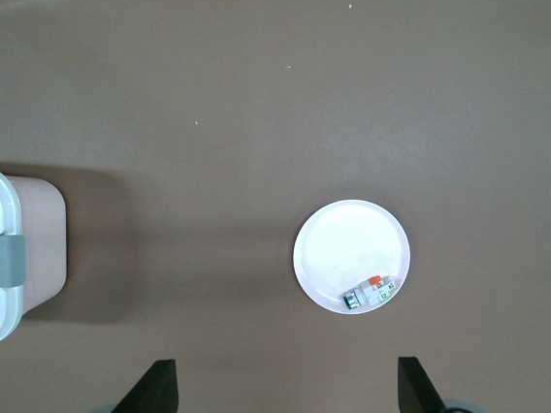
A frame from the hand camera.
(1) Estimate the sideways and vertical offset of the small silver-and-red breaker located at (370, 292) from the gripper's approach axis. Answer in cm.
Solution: 10.3 cm right, 8.7 cm down
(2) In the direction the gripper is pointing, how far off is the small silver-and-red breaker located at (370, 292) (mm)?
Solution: 408 mm
